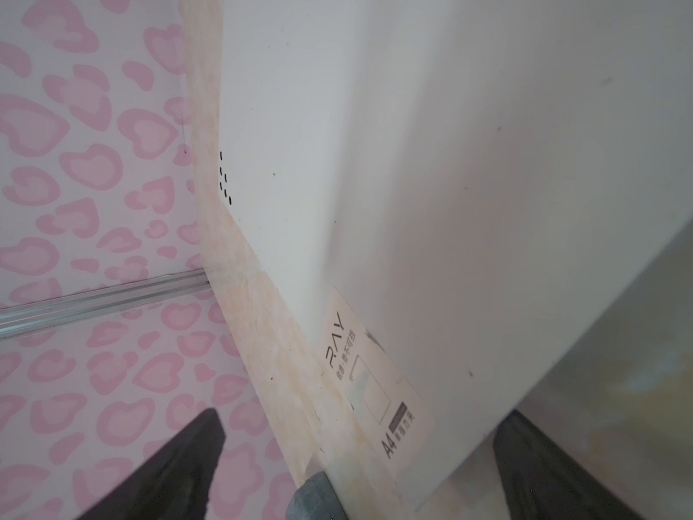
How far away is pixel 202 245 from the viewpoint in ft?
1.846

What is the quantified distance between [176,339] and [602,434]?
2.090ft

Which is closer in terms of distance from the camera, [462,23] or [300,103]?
[462,23]

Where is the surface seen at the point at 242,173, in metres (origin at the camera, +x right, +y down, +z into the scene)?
(-0.090, -0.071, 0.258)

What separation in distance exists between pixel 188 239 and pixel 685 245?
26.73 inches

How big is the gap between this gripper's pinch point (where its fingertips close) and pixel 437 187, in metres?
0.079

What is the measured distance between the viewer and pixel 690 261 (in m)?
0.065

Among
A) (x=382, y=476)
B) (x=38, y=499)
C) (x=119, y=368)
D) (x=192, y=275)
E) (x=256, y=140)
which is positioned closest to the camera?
(x=382, y=476)

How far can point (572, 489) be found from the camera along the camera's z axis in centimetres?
6.1

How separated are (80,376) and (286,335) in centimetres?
43.7

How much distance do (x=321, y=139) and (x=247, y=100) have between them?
11.1 cm

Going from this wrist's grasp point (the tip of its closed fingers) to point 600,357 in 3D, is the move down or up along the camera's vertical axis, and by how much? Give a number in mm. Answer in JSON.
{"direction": "up", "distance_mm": 24}

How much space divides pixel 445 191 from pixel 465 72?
32mm

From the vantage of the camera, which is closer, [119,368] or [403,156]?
[403,156]

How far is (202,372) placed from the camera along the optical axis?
1.759ft

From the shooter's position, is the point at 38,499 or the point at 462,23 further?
the point at 38,499

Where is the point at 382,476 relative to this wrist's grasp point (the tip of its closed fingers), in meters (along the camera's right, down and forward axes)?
(0.022, 0.086, 0.103)

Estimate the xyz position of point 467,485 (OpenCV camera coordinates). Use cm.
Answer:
(5.7, 10.0, 13.6)

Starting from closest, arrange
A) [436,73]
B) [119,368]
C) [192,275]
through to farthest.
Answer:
[436,73] → [119,368] → [192,275]

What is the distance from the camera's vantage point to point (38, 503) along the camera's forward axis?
37.8cm

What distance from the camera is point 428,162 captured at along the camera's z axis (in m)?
0.099

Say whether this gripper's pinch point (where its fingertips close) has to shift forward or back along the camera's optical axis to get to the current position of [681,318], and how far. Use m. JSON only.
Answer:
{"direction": "back", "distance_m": 0.026}

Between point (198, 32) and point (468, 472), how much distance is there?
1.485ft

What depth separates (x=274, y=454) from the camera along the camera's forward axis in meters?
0.469

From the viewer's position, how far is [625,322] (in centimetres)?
7.7

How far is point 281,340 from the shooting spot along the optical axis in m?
0.309

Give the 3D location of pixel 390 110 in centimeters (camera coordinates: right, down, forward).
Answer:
(1.7, -5.3, 11.1)
